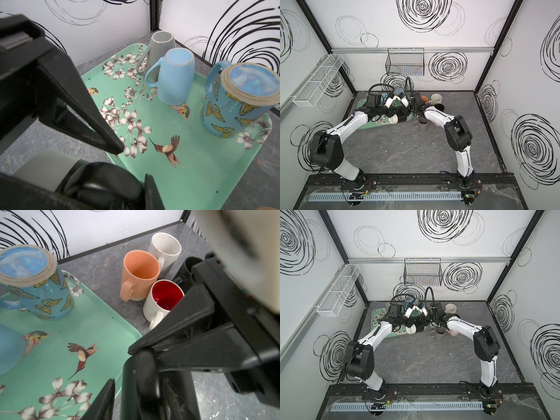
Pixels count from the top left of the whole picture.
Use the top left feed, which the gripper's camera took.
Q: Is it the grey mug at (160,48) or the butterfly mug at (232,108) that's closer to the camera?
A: butterfly mug
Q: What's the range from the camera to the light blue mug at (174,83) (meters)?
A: 0.268
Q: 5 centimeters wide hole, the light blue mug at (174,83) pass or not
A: No.
